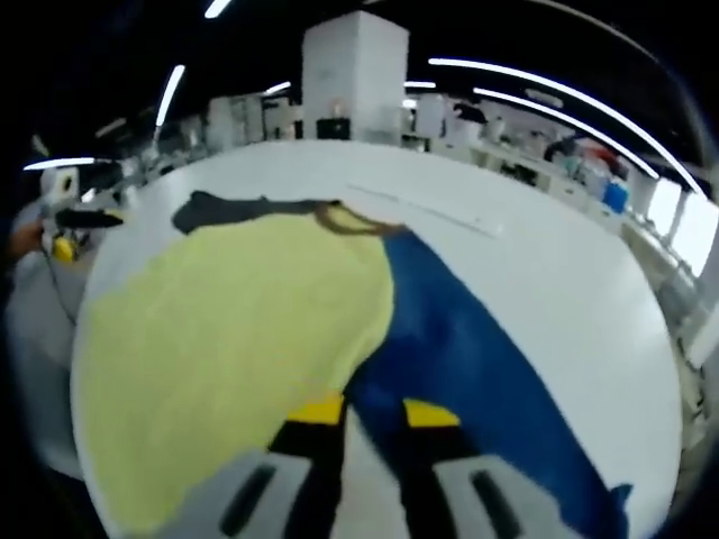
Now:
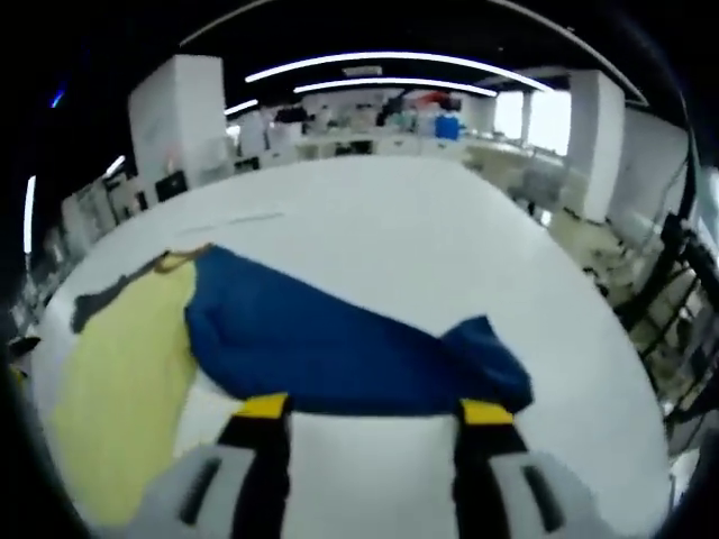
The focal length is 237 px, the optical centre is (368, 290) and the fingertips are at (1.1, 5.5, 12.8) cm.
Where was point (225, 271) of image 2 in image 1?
[423, 273]
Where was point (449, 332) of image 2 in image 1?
[614, 489]
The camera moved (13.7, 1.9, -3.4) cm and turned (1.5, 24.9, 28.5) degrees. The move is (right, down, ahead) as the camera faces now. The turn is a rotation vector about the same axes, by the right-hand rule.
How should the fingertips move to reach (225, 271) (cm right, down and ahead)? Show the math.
Same point in image 1: (423, 273)
Lens distortion: too large to triangulate
Estimated depth: about 24.8 cm
Right of the camera: about -17.4 cm
Down from the camera: about -2.4 cm
From the fingertips = (right, down, depth) - fingertips = (-17.4, -2.4, 24.8) - (1.1, 5.5, 12.8) = (-18.5, -7.9, 12.0) cm
Would the fingertips close on that exact spot? no
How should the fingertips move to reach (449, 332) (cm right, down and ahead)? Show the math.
Same point in image 1: (614, 489)
Lens distortion: too large to triangulate
Estimated depth: about 15.6 cm
Right of the camera: about 5.7 cm
Down from the camera: about 2.9 cm
From the fingertips = (right, down, depth) - fingertips = (5.7, 2.9, 15.6) - (1.1, 5.5, 12.8) = (4.6, -2.6, 2.8) cm
Would the fingertips close on that exact spot? no
